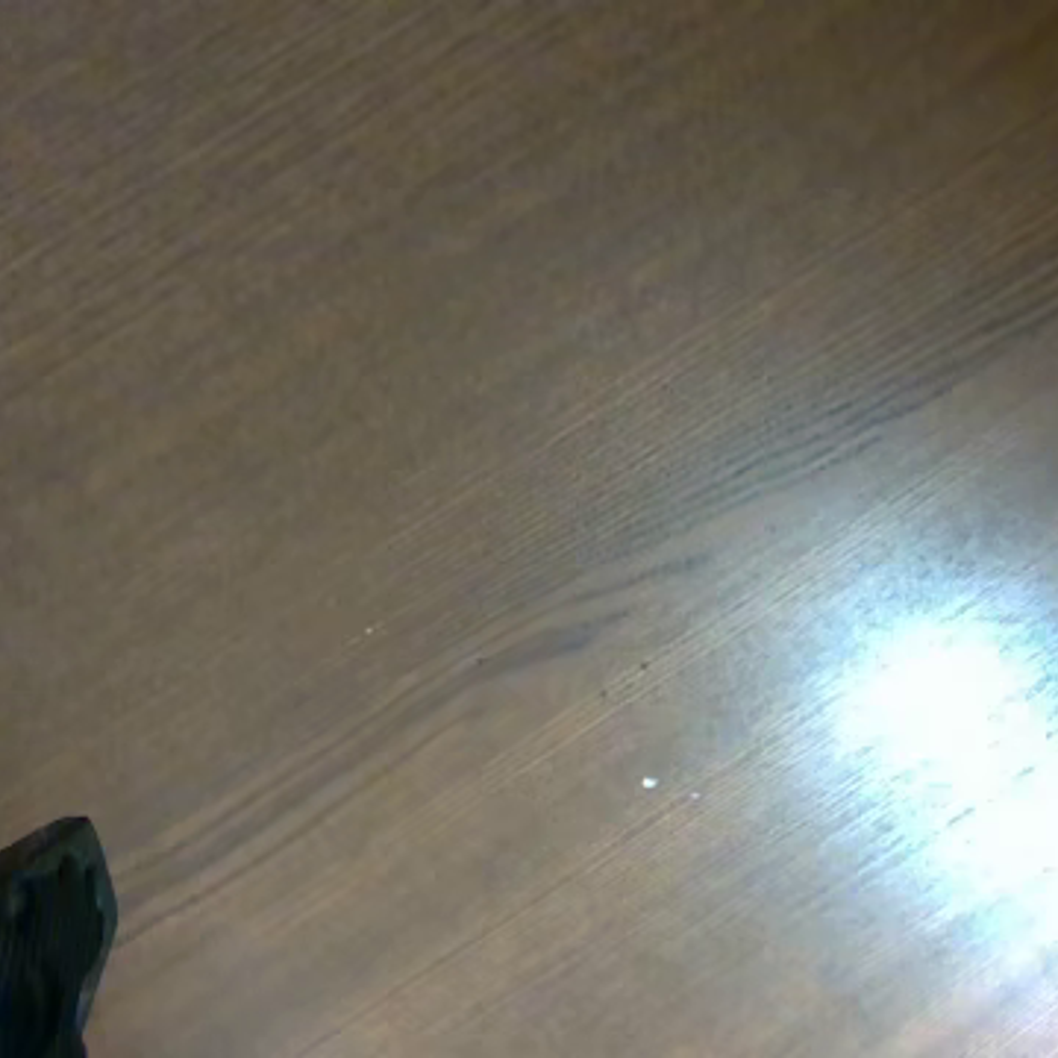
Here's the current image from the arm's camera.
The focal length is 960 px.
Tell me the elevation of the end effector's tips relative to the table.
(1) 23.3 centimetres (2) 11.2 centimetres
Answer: 1
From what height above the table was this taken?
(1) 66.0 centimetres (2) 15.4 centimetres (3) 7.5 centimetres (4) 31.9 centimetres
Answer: 4
